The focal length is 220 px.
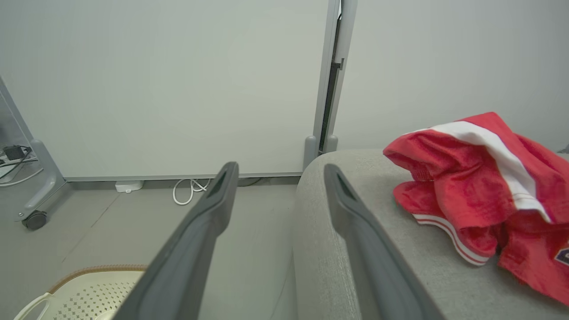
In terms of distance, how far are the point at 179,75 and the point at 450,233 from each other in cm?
72.3

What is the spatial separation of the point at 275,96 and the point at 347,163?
36.7 centimetres

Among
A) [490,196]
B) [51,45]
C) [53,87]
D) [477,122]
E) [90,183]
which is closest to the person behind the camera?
[490,196]

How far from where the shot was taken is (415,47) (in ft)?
2.083

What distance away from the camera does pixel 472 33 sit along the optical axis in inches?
24.13

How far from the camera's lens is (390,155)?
1.051 ft

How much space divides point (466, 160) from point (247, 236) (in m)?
0.620

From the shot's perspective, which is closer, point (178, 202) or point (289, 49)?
point (289, 49)

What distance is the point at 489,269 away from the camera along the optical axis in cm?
23.2

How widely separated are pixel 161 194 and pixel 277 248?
1.699ft

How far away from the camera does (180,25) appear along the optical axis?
0.572 meters

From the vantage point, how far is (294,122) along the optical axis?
755 millimetres

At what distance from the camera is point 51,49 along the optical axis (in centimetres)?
56.9

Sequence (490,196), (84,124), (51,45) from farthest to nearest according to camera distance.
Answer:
(84,124) → (51,45) → (490,196)

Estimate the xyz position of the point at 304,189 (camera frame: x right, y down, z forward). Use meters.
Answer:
(0.046, 0.067, 0.458)

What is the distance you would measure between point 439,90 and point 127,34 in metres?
0.967

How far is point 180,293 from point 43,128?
1.012m

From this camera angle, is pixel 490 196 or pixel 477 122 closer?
pixel 490 196

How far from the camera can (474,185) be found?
23.6 cm

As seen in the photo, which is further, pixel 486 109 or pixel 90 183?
pixel 90 183

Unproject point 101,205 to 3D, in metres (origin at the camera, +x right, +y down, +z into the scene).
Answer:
(-0.679, 0.179, 0.790)

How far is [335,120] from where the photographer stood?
2.504 ft

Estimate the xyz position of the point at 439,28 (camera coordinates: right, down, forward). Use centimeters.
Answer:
(45.9, -37.7, 60.6)
